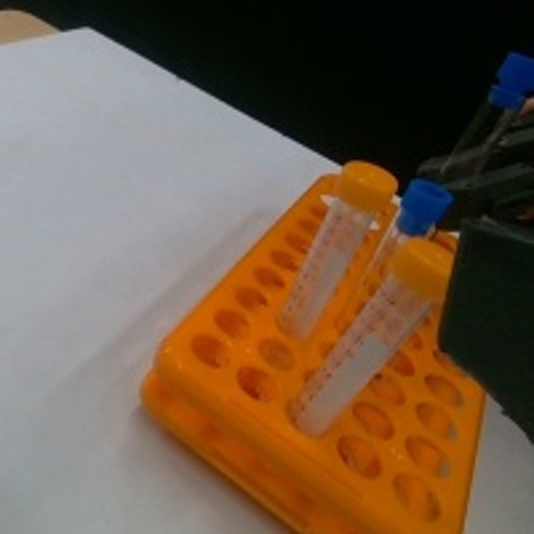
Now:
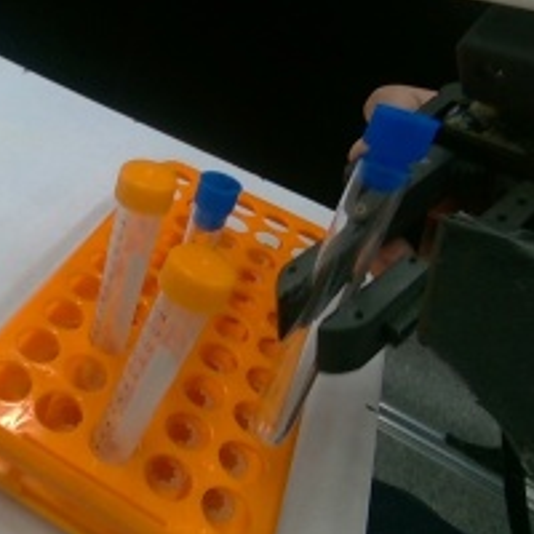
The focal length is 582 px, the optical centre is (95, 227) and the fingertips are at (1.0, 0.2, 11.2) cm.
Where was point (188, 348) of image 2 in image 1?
[400, 337]
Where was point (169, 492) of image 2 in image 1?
[357, 472]
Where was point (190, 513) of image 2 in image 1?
[383, 491]
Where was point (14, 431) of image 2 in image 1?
[219, 392]
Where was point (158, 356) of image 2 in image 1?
[367, 343]
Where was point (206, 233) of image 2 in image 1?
[406, 236]
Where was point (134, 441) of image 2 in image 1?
[329, 420]
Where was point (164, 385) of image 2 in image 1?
[369, 371]
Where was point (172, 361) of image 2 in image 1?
[381, 349]
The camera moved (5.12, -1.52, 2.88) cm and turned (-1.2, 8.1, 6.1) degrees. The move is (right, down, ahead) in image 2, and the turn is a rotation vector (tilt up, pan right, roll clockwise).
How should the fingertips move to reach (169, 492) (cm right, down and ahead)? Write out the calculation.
Match in image 1: (357, 472)
Lens distortion: small
Without the rotation = (357, 472) rotated by (1.2, -8.1, -6.1) degrees = (284, 422)
Shift in x = 284 − 169 = 115 px
Pixels from centre = 284 − 95 = 189 px
Depth = (focal length × move right − pixels from centre × move ahead) ÷ shift = (582 × 5.12 − 189 × 2.88) ÷ 115 = (2979.84 − 544.32) ÷ 115 = 2435.52 ÷ 115 = 21.2 cm
Right of the camera = (x − centre x) × depth ÷ focal length = (169 − 95) × 21.2 ÷ 582 = 2.7 cm
Down from the camera = (y − centre y) × depth ÷ focal length = (492 − 227) × 21.2 ÷ 582 = 9.7 cm
From the fingertips = (right, down, depth) − fingertips = (2.7, 9.7, 21.2) − (1.0, 0.2, 11.2) = (1.7, 9.5, 10.0) cm
Between the fingers? no
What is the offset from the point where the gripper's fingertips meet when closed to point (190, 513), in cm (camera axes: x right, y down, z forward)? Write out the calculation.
Match in image 1: (383, 491)
Lens distortion: small
Without the rotation = (383, 491) rotated by (1.2, -8.1, -6.1) degrees = (308, 436)
Shift in x = 308 − 190 = 118 px
Pixels from centre = 308 − 95 = 213 px
Depth = (focal length × move right − pixels from centre × move ahead) ÷ shift = (582 × 5.12 − 213 × 2.88) ÷ 118 = (2979.84 − 613.44) ÷ 118 = 2366.4 ÷ 118 = 20.1 cm
Right of the camera = (x − centre x) × depth ÷ focal length = (190 − 95) × 20.1 ÷ 582 = 3.3 cm
Down from the camera = (y − centre y) × depth ÷ focal length = (513 − 227) × 20.1 ÷ 582 = 9.9 cm
From the fingertips = (right, down, depth) − fingertips = (3.3, 9.9, 20.1) − (1.0, 0.2, 11.2) = (2.3, 9.7, 8.9) cm
Between the fingers? no
